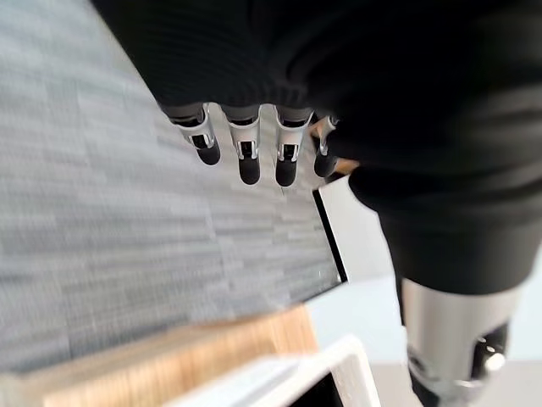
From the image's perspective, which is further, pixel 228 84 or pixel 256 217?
pixel 256 217

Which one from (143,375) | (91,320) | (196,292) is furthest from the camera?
(196,292)

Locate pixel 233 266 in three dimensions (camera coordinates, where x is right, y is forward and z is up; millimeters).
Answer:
(-156, 947, -172)

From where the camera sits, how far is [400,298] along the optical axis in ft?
0.25

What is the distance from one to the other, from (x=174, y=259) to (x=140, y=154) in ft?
1.06

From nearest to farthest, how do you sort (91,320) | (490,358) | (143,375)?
(490,358)
(143,375)
(91,320)

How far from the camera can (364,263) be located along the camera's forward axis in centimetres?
148.6

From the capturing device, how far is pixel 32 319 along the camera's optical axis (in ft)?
1.61

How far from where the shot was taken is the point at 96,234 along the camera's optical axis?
625 mm

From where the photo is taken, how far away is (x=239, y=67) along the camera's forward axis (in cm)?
6.6

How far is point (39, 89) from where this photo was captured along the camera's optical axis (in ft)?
2.03

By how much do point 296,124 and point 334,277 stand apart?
154.6 centimetres

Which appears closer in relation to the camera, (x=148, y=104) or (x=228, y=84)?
(x=228, y=84)

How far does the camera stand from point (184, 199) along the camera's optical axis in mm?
857

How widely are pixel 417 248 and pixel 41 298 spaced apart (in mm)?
679

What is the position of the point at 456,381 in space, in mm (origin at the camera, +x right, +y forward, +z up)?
(43, 64, -39)

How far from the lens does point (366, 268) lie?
1.49 metres

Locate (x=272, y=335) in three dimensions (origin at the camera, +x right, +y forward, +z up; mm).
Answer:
(-7, 372, -164)

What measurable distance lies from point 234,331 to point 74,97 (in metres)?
0.73

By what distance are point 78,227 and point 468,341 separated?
0.73m

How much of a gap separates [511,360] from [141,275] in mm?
756

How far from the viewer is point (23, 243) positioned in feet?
1.69

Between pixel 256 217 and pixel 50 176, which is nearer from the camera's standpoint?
pixel 50 176
